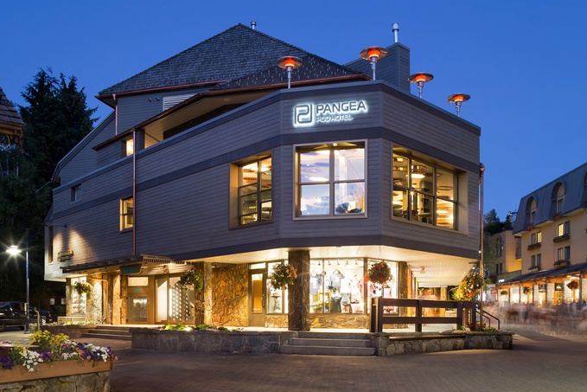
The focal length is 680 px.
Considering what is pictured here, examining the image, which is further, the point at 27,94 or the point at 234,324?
the point at 27,94

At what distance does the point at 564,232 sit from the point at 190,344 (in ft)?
140

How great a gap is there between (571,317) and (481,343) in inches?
654

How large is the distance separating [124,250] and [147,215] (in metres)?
2.55

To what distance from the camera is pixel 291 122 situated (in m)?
20.3

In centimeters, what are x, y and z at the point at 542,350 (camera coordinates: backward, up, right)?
(-2085, -464, 752)

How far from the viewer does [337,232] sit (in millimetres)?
19789

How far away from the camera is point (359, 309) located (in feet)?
70.8

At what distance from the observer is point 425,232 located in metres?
21.5

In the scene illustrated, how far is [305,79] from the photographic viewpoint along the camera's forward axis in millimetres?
24322

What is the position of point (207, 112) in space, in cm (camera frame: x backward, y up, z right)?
(-2663, 330, -336)

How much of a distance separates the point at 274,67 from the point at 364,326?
10.2m

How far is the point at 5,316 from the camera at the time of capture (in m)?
35.3

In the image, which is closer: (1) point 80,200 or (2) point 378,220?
(2) point 378,220

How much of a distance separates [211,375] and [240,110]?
10550 mm

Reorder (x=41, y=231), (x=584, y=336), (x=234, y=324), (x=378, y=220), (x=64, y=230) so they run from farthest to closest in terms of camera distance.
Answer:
(x=41, y=231) > (x=64, y=230) > (x=584, y=336) > (x=234, y=324) > (x=378, y=220)

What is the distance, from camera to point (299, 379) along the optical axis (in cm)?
1290

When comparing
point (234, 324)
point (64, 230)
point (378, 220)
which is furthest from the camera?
point (64, 230)

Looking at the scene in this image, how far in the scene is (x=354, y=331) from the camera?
19.8m

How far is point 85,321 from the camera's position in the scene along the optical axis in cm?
3159

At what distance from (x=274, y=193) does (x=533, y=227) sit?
1792 inches

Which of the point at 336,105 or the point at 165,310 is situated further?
the point at 165,310

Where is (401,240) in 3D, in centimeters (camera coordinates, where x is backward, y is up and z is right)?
(-2018, -132, 318)
